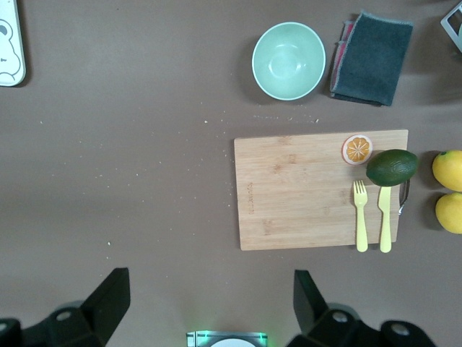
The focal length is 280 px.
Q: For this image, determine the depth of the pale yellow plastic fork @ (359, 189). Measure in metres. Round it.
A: 0.54 metres
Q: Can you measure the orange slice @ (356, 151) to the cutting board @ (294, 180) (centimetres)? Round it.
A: 13 centimetres
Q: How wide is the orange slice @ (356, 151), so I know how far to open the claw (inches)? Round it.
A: 2 inches
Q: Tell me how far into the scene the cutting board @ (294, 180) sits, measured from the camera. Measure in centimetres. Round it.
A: 55 centimetres
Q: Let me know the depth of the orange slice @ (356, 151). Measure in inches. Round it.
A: 21 inches
